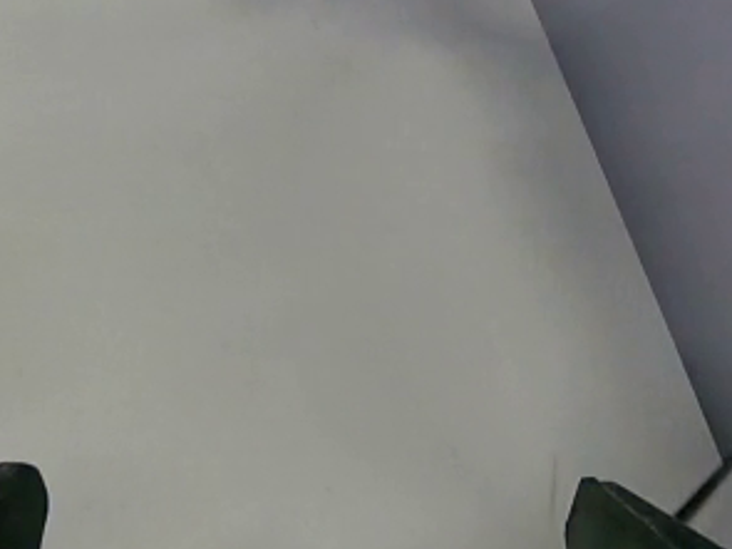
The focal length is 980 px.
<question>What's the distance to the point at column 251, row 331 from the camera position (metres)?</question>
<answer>It's roughly 0.450 m from the lens.</answer>
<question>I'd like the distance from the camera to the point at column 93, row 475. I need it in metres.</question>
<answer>Around 0.364 m.</answer>
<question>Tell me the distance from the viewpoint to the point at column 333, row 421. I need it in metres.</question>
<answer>Estimated at 0.466 m.</answer>
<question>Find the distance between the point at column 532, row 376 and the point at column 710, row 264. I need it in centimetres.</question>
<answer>About 25.1 cm apart.</answer>
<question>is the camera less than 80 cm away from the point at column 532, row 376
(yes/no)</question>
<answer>yes</answer>
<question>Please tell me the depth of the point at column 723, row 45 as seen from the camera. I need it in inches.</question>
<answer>It's about 29.2 in away.</answer>
